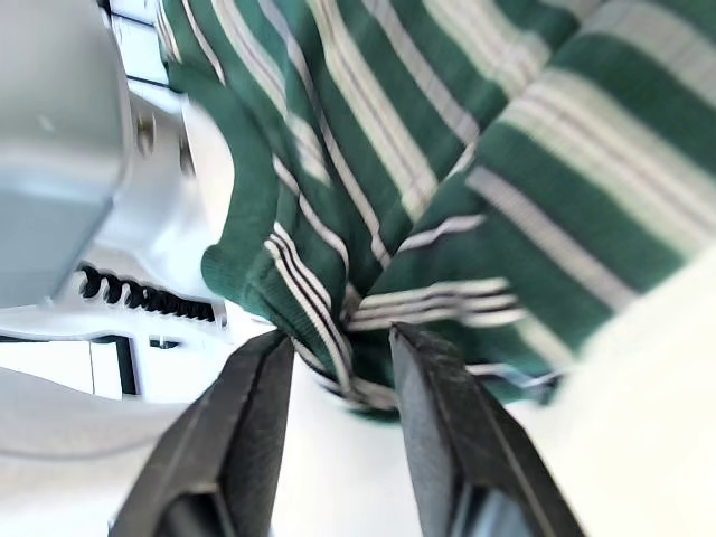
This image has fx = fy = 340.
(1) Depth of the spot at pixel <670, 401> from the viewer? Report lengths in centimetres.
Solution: I'd estimate 9.1 centimetres.
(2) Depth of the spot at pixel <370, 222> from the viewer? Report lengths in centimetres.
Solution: I'd estimate 11.9 centimetres.
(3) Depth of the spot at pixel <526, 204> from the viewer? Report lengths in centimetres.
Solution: I'd estimate 9.4 centimetres.
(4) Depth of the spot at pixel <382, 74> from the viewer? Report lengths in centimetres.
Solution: I'd estimate 12.1 centimetres.
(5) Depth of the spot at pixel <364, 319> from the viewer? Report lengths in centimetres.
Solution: I'd estimate 10.8 centimetres.
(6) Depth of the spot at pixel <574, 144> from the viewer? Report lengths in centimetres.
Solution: I'd estimate 9.2 centimetres.
